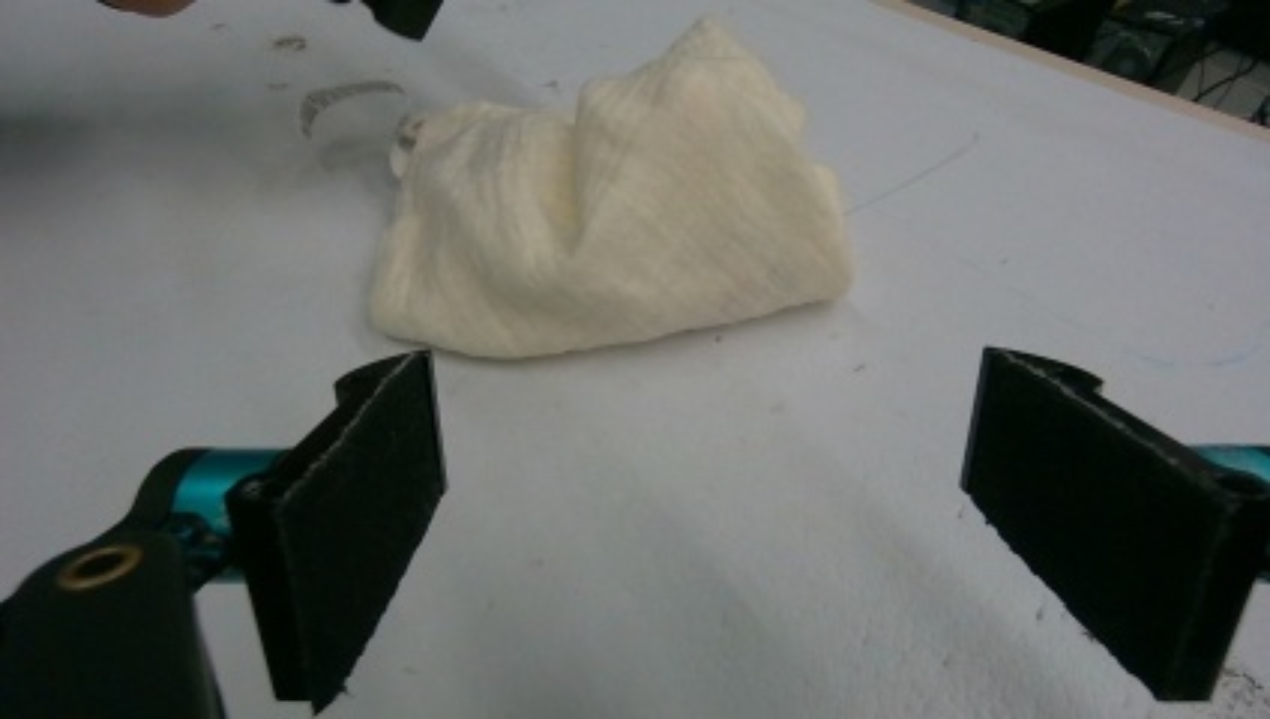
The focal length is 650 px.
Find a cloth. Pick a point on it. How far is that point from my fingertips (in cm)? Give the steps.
Where the fingertips would meet: at (685, 396), depth: about 11.2 cm
Cloth: at (615, 211), depth: about 17.9 cm
Forward = object depth - fingertip depth = 17.9 - 11.2 = 6.7 cm
Right of the fingertips: about -1.4 cm
Down from the fingertips: about -4.7 cm
Total distance = sqrt(forward^2 + right^2 + down^2) = sqrt(6.7^2 + (-1.4)^2 + (-4.7)^2) = 8.3 cm
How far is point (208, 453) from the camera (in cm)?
7.8
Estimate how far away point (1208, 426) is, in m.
0.187
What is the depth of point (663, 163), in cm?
18.0
